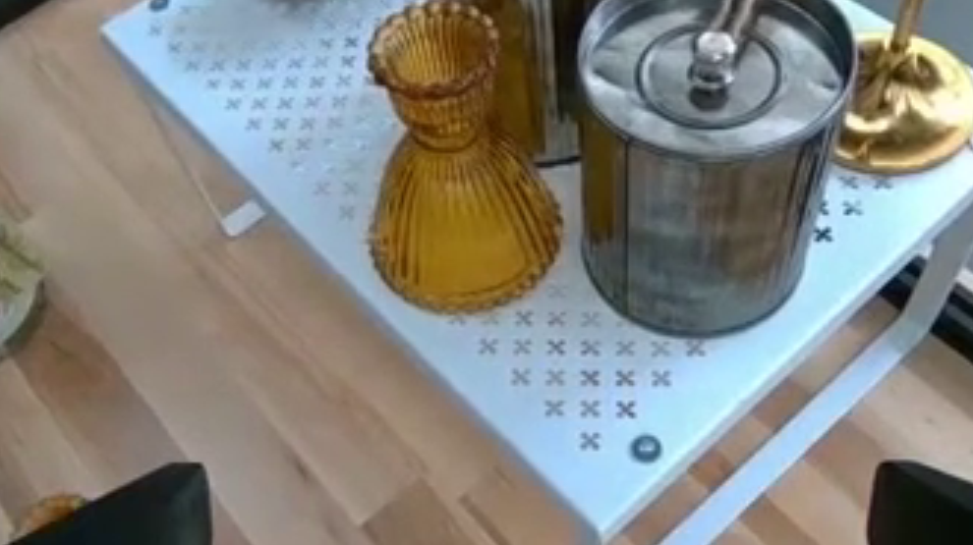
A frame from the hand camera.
What about the silver tin at pixel (703, 166), within 11 cm of the jaw tips? Yes or no? -> No.
